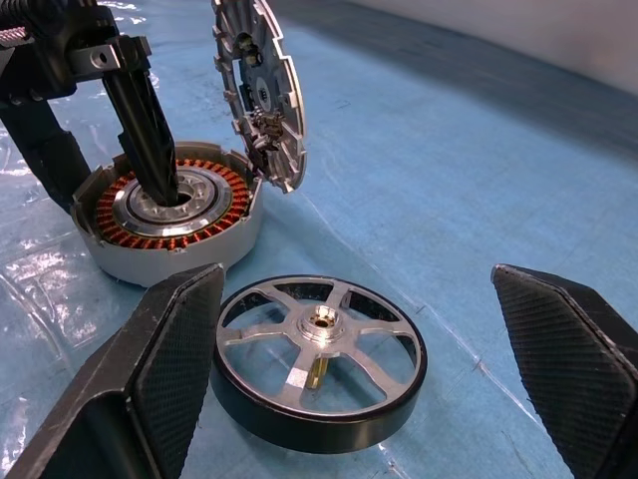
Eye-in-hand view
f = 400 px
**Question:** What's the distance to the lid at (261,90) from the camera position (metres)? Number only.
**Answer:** 0.175

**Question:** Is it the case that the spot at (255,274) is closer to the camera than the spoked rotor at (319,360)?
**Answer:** no

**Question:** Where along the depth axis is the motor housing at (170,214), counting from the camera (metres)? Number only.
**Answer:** 0.197

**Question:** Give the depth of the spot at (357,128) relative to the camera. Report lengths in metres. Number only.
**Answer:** 0.369

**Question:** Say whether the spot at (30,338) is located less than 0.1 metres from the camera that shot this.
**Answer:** no

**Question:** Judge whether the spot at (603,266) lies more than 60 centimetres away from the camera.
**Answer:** no

